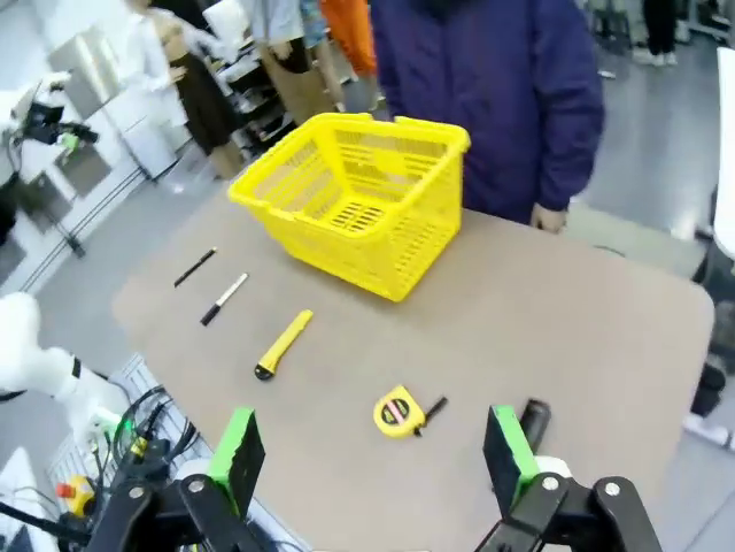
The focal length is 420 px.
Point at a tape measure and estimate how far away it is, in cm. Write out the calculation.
Position in the image: (399, 416)
Endpoints: (376, 406), (429, 420)
Apparent span = sqrt((429 - 376)**2 + (420 - 406)**2) = 55 px
Physical span ~ 7.5 cm
Depth = focal length * physical span / apparent span = 420 * 7.5 / 55 = 57.3 cm
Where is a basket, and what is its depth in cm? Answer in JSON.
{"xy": [356, 192], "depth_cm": 83.6}
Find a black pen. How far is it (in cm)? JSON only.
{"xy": [182, 278], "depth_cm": 102.4}
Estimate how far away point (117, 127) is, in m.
2.964
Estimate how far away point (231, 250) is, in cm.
100.9
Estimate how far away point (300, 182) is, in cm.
75.6
